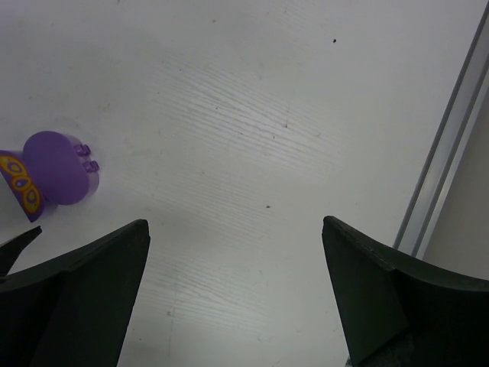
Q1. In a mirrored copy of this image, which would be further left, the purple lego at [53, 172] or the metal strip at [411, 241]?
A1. the metal strip

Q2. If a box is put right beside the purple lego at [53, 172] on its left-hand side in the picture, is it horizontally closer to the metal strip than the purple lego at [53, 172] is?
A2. no

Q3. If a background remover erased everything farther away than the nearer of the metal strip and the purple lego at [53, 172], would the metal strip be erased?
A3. yes

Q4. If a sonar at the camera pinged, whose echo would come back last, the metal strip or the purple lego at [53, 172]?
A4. the metal strip

